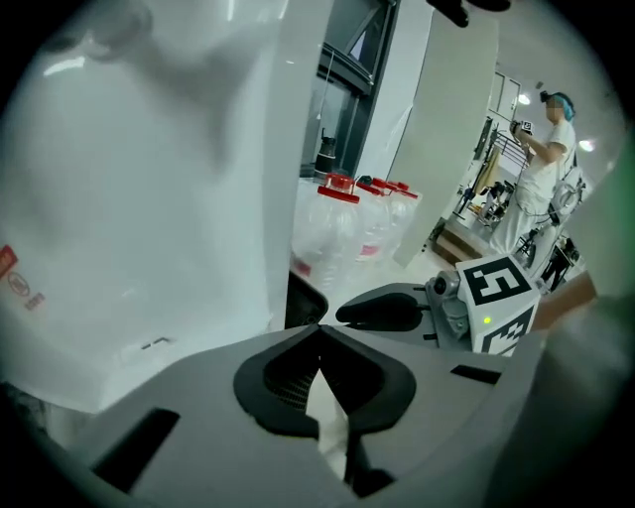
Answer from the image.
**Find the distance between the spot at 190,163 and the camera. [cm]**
5.1 cm.

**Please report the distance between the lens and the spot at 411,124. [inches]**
25.2 in.

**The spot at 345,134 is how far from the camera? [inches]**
37.0 in.

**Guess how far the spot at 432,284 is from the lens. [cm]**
14.4 cm.

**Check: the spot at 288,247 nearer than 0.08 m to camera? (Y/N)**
N.

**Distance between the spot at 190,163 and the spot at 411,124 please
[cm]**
111.0 cm.

